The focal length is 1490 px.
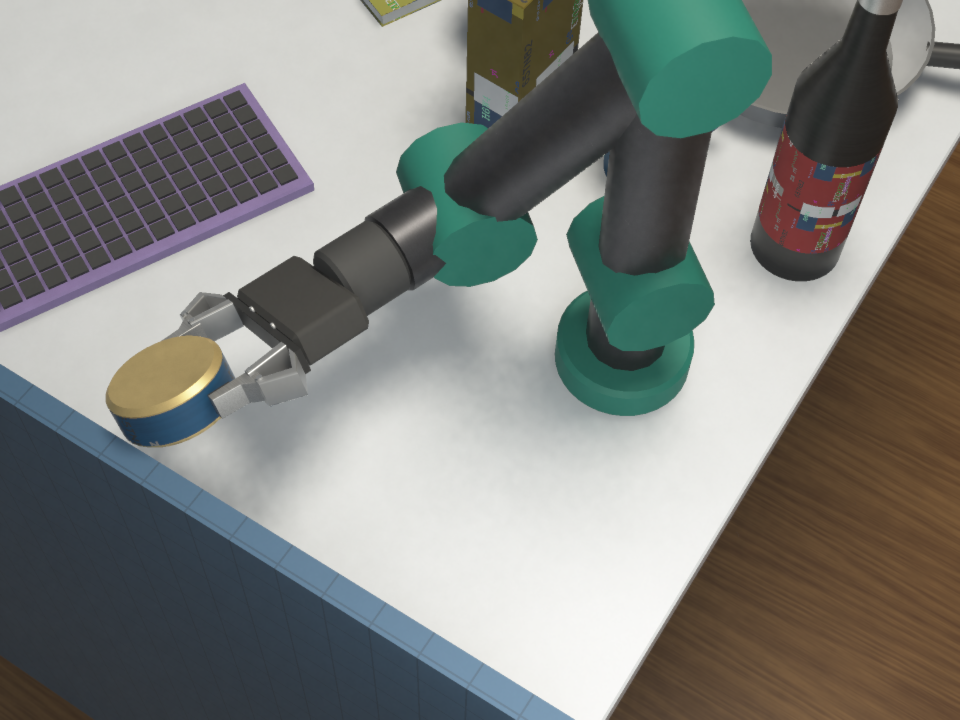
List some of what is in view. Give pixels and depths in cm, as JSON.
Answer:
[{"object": "can", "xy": [168, 391], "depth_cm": 99.0}]

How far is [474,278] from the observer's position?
110.4 centimetres

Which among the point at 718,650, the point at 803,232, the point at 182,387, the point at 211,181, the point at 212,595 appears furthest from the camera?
the point at 718,650

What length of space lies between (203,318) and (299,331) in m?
0.10

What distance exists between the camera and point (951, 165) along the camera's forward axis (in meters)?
2.43

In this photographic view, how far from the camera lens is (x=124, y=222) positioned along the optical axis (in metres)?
1.23

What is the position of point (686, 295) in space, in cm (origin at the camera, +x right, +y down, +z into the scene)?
(14.5, -4.5, 104.7)

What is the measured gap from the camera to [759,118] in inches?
51.61

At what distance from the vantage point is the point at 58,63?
4.408 feet

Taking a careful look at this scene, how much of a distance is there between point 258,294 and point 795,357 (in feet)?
1.43

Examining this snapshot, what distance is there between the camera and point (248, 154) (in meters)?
1.27

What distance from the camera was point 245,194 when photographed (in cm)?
125.0

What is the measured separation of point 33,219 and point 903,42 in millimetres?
783

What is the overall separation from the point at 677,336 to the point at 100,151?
0.53 meters

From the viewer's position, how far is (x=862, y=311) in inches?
89.71

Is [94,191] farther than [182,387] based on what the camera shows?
Yes

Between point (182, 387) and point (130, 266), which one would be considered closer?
point (182, 387)

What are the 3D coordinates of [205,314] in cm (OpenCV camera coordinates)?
(-19.6, -3.3, 106.7)
